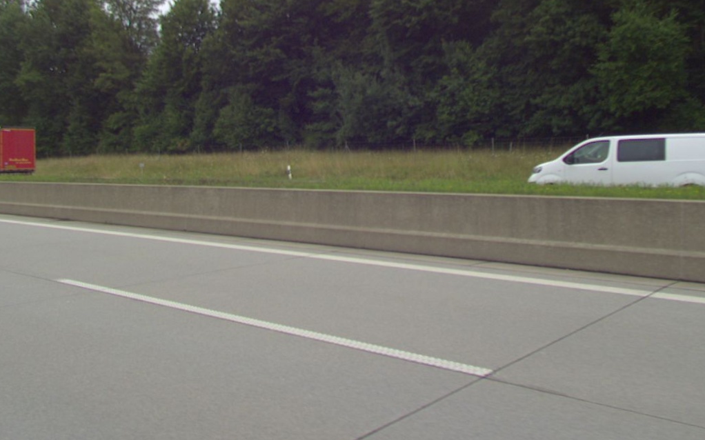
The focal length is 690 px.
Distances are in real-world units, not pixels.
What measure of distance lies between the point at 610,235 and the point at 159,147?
2765 inches

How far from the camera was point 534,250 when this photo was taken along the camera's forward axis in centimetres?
988

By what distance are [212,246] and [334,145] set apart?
44.1 metres

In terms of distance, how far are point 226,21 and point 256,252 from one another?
195 ft

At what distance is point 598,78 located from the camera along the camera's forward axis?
4054 cm

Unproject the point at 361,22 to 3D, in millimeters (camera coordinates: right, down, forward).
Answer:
(712, -16368, 57554)

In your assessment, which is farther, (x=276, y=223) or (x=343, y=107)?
(x=343, y=107)

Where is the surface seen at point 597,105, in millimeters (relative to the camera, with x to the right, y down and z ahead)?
(14141, -6458, 40239)

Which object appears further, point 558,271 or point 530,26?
point 530,26

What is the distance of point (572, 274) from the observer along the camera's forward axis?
29.5 feet

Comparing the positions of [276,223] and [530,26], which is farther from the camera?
[530,26]

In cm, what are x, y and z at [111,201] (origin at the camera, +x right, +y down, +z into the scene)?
(-606, -45, 1697)

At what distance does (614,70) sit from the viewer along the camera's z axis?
123 ft

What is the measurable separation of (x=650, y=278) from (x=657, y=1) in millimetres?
33835

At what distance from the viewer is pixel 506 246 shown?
400 inches

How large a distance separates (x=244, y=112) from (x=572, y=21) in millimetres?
31515

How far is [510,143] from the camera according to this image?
46455mm

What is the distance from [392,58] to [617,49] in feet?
54.8

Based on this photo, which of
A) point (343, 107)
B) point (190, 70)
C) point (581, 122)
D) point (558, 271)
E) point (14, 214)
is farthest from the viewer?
point (190, 70)

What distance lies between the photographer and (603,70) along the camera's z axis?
37.7 metres

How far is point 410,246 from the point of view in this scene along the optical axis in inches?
442

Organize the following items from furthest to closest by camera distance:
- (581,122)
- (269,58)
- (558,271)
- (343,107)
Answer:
(269,58) → (343,107) → (581,122) → (558,271)

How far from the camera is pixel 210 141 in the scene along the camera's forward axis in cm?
6538
